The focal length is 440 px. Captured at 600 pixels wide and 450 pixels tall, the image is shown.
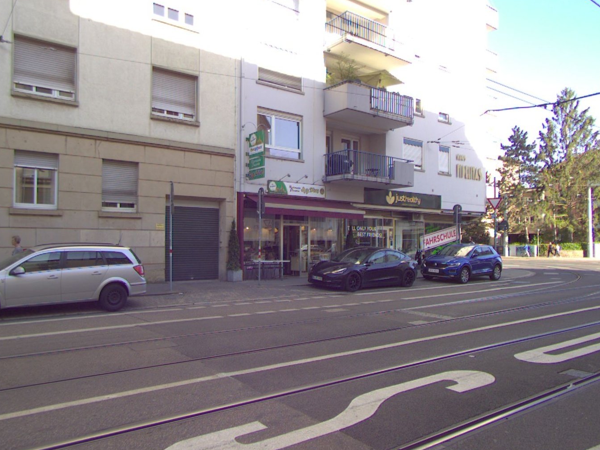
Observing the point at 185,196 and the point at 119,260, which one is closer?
the point at 119,260

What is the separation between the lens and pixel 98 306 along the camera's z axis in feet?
32.2

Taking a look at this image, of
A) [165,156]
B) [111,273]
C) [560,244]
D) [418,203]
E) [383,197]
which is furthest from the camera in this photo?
[560,244]

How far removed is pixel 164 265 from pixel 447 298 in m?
9.19

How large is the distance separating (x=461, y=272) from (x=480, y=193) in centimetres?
1043

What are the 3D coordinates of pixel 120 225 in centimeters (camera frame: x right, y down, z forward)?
(-584, -1, 1371)

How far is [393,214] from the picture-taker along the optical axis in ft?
79.5

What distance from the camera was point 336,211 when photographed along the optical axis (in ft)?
61.5

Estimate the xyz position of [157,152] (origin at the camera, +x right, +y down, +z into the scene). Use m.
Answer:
(-4.87, -2.39, 14.53)

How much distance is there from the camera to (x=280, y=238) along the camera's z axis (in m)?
20.5

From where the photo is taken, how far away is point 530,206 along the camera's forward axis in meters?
57.9

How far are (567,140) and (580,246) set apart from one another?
1237cm

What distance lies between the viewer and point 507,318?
8783mm

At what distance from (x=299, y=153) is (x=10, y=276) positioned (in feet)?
40.9

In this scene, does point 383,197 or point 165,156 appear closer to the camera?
point 165,156

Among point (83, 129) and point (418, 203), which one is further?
point (418, 203)

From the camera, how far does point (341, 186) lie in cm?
2017

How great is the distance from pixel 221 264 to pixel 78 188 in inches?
223

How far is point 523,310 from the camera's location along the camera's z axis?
9808 mm

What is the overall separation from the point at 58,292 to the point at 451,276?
616 inches

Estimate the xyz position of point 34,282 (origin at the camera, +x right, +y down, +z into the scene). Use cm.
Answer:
(-563, 117, 876)

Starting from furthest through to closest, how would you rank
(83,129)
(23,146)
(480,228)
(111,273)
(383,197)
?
(480,228)
(383,197)
(83,129)
(23,146)
(111,273)

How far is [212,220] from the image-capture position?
16318 mm
